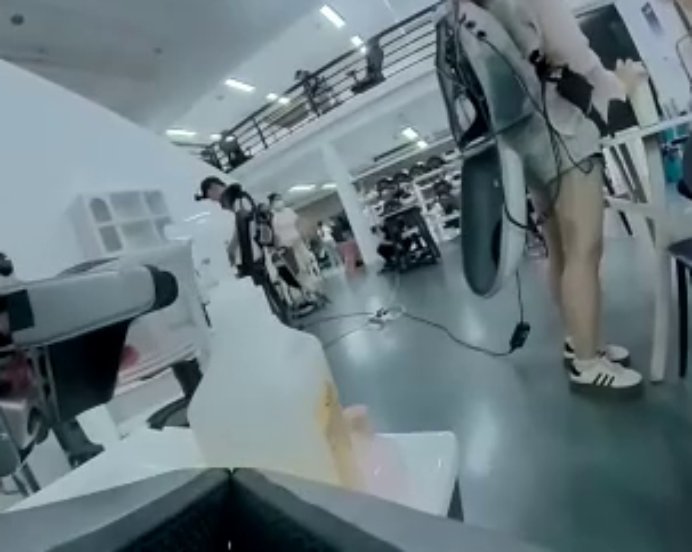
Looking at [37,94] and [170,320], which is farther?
[37,94]

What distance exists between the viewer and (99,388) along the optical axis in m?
0.179

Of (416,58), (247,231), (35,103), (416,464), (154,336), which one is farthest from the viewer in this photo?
(416,58)

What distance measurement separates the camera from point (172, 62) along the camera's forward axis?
19.162 feet

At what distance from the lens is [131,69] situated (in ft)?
17.825

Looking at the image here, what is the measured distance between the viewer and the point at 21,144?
1.981 metres

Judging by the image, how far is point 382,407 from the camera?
4.818ft

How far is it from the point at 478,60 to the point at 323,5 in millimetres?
7041

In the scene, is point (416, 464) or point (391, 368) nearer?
point (416, 464)

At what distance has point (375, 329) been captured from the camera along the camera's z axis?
2565 millimetres

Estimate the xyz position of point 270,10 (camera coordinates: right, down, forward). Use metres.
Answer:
(-1.092, -5.108, 5.714)

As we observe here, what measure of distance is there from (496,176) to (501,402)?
767 millimetres

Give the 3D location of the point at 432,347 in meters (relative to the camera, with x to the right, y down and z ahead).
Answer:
(0.481, 0.383, 1.930)

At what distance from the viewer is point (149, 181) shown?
3.334 m

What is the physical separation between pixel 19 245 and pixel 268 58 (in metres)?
6.947

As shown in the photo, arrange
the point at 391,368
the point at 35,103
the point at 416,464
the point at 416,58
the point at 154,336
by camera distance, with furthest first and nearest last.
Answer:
the point at 416,58 > the point at 35,103 > the point at 391,368 > the point at 154,336 > the point at 416,464

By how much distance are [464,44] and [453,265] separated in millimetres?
3108

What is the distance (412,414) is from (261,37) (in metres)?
7.573

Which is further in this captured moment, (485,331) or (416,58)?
(416,58)

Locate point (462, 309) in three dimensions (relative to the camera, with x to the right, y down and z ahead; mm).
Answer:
(786, 213, 2398)

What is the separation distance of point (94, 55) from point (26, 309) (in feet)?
24.255

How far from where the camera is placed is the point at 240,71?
22.867ft

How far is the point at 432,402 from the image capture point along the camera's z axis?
1.395 meters
